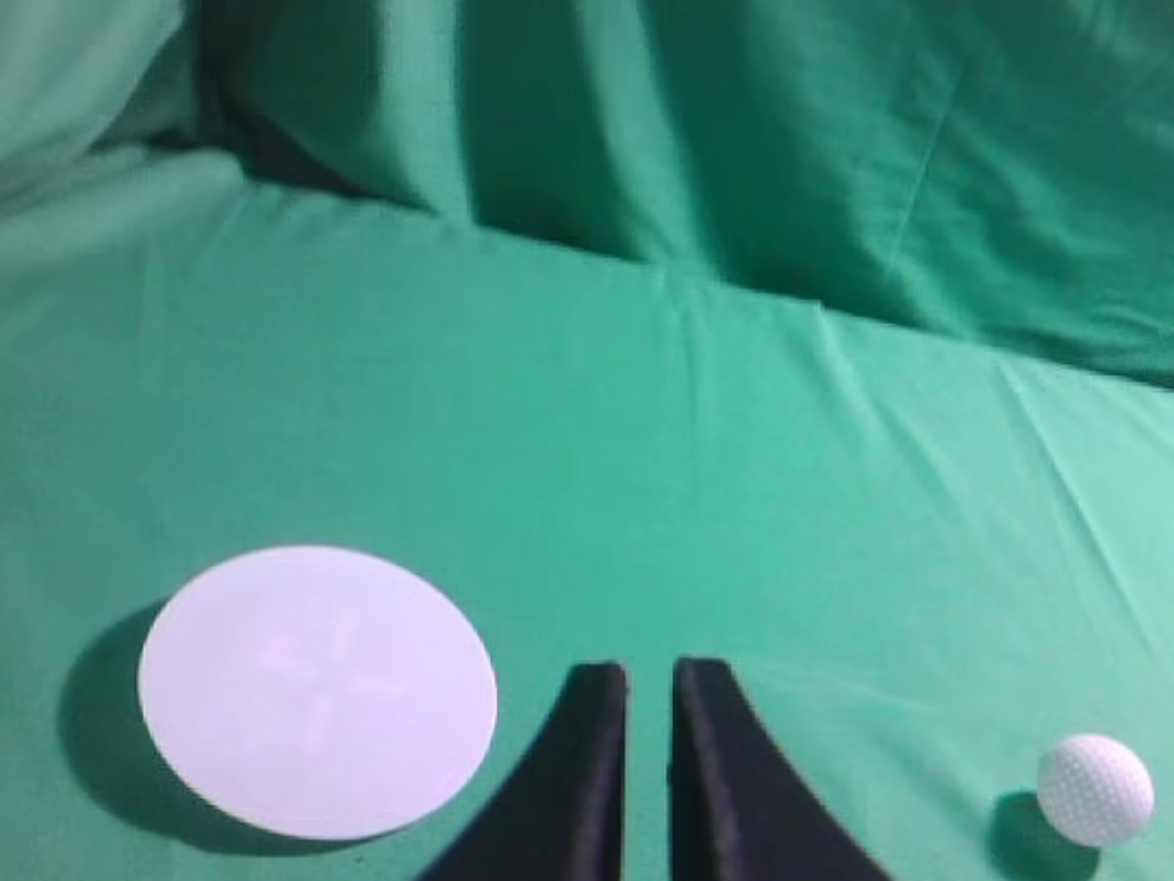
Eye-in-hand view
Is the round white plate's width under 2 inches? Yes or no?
No
